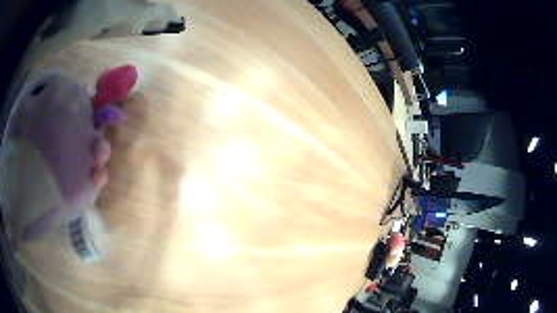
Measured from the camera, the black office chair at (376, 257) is 580 millimeters away.
